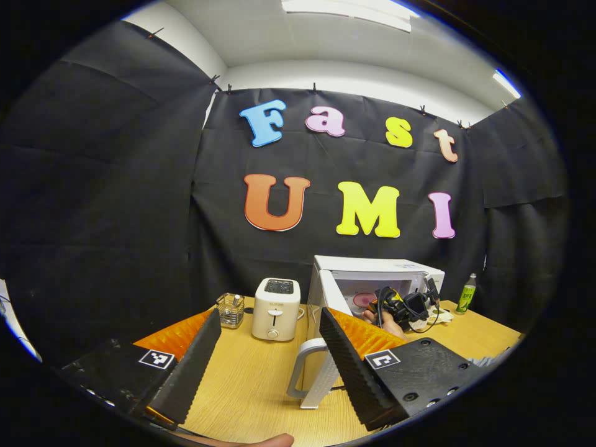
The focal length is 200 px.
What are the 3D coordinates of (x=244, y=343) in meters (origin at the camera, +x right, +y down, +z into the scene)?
(-0.133, 0.363, 0.423)

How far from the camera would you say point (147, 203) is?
0.59 meters

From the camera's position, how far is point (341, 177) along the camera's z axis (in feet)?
3.07

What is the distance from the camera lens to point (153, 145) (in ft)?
1.89

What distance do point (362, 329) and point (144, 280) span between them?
31.98 inches

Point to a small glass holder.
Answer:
(231, 309)

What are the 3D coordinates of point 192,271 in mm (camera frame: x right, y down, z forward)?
(-501, 262, 826)

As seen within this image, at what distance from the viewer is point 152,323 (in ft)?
1.89

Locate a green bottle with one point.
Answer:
[465,293]

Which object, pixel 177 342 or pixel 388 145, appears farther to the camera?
pixel 388 145

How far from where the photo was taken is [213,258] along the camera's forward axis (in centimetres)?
86.0

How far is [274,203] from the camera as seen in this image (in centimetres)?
90.0

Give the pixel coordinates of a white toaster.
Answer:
[277,300]

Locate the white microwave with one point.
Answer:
(378, 268)

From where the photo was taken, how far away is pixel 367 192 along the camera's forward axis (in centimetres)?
93.1

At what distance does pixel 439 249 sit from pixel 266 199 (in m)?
0.96

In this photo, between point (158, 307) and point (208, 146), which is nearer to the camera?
point (158, 307)

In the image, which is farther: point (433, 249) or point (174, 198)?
point (433, 249)

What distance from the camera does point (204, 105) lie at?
31.25 inches

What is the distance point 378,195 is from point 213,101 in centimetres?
109.2

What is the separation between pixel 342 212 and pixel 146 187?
0.85 meters
